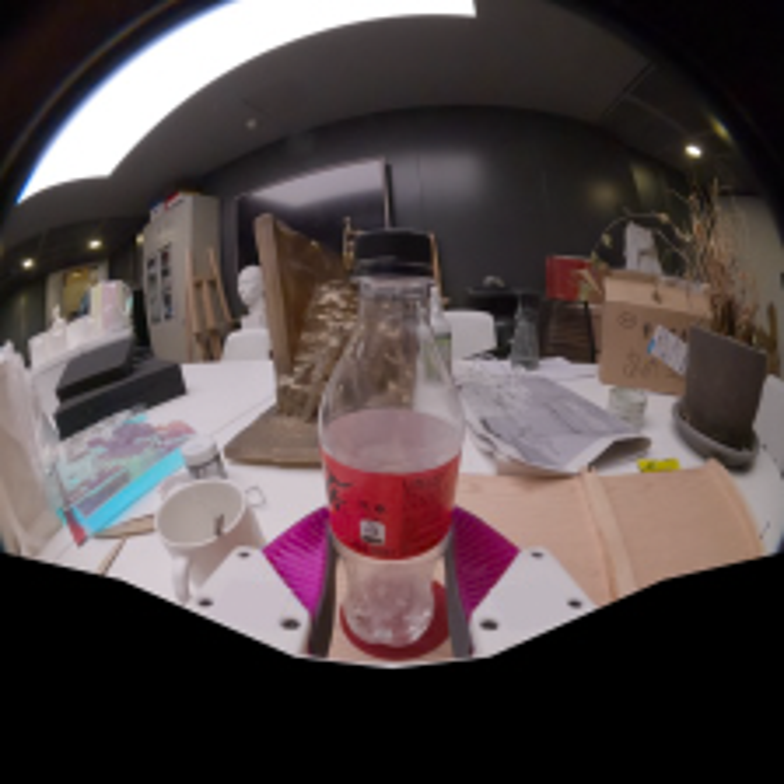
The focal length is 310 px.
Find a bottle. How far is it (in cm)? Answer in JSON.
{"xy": [390, 414], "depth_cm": 9.0}
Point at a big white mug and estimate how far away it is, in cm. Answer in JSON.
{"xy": [201, 519], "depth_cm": 22.6}
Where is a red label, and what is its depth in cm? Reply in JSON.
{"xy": [376, 516], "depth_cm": 9.7}
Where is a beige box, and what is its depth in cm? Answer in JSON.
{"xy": [635, 302], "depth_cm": 53.8}
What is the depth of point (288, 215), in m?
2.197
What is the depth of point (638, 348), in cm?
56.2
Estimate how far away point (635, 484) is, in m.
0.286
